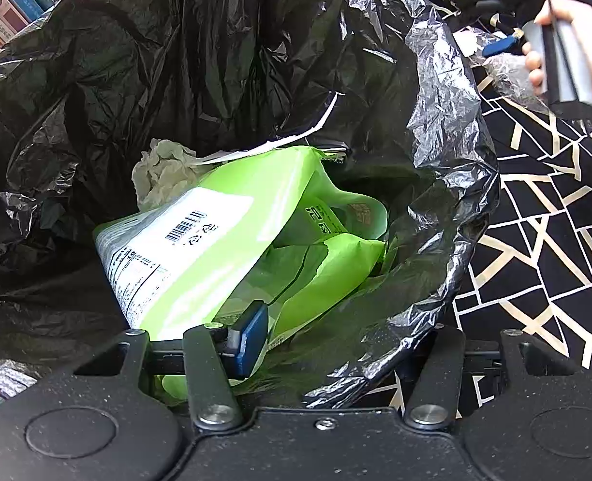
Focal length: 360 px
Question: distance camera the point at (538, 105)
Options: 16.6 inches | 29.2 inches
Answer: 16.6 inches

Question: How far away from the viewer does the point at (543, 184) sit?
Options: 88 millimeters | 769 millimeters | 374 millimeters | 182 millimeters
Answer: 374 millimeters

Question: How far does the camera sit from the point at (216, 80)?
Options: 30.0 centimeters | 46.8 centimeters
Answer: 30.0 centimeters

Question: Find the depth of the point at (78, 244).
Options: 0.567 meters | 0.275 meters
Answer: 0.275 meters

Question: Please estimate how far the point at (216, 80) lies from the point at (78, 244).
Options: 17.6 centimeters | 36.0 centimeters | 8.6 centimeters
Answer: 17.6 centimeters

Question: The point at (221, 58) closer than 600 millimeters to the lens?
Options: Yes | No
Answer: Yes

